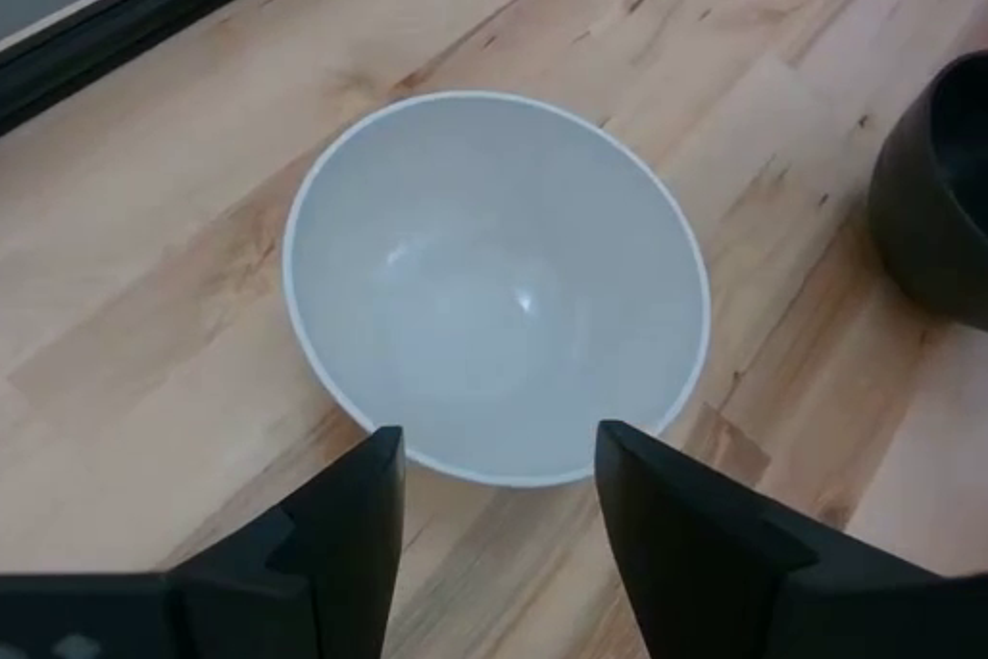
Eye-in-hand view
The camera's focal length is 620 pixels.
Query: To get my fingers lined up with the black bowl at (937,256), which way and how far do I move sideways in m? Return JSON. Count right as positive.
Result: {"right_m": 0.215}
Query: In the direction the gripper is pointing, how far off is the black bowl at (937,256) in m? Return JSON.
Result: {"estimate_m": 0.181}
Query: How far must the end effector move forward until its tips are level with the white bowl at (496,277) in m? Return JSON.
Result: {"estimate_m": 0.181}
